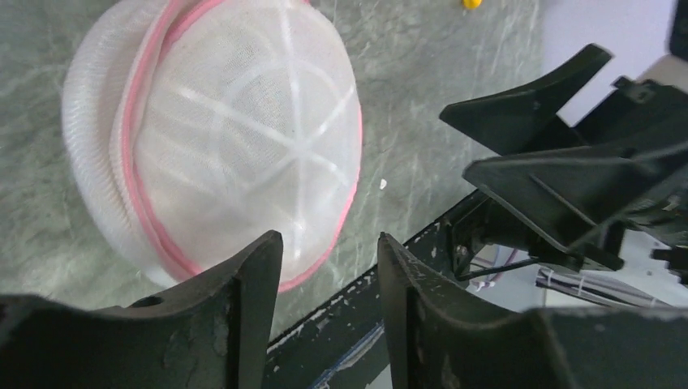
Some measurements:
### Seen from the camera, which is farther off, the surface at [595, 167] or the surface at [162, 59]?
the surface at [595, 167]

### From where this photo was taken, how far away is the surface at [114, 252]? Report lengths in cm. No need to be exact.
18 cm

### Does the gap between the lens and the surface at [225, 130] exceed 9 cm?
yes

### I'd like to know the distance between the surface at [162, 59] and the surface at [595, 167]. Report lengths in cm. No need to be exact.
22 cm

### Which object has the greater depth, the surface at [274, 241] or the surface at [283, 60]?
the surface at [283, 60]

